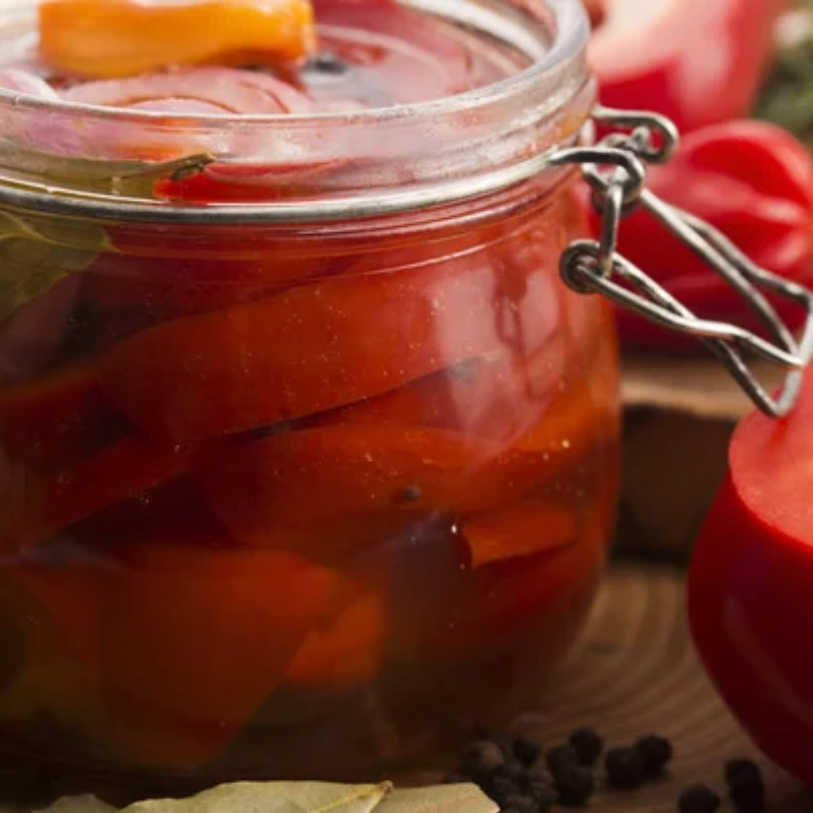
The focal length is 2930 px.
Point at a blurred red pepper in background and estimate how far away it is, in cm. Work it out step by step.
Location: (740, 208)
Edge pixels: (639, 346), (795, 139)
Apparent size = sqrt((795 - 639)^2 + (346 - 139)^2) = 259 px
Actual size ≈ 4.2 cm
Depth = focal length * actual size / apparent size = 2930 * 4.2 / 259 = 47.5 cm
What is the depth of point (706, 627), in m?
0.390
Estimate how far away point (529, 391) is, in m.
0.376
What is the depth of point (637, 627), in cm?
44.5
